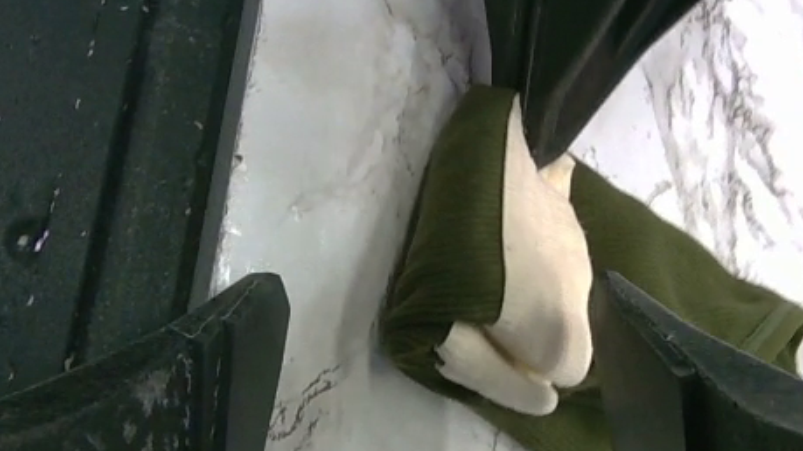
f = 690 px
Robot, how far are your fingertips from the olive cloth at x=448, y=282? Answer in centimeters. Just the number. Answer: 0.3
